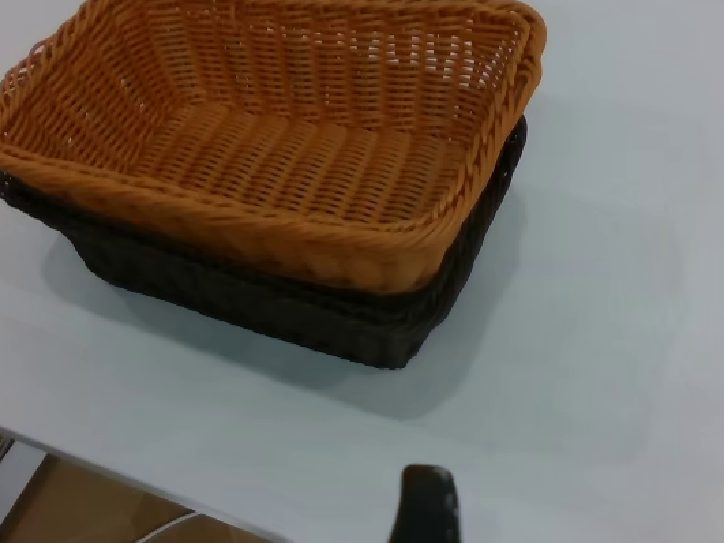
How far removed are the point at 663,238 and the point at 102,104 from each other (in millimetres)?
388

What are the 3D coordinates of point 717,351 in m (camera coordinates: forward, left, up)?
(0.521, -0.220, -0.050)

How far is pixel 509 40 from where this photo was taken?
489 mm

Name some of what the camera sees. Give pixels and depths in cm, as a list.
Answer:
- counter [622,317]: 53.8 cm
- black basket [310,311]: 46.2 cm
- brown basket [276,127]: 59.2 cm

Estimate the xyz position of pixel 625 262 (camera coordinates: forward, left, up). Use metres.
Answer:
(0.562, -0.176, 0.006)

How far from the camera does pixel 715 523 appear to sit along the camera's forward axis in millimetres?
459

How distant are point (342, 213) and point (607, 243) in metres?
0.186

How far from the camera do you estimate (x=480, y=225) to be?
18.43 inches

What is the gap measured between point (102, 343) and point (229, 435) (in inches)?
4.43

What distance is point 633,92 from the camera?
654 millimetres

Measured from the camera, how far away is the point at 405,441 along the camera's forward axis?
0.494 meters

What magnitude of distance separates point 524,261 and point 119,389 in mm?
280

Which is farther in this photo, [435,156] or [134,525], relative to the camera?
[134,525]

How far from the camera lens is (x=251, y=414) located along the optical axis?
0.508m

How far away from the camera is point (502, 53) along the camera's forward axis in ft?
1.620

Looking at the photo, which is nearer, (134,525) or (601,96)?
(601,96)

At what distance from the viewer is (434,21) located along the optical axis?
508 millimetres
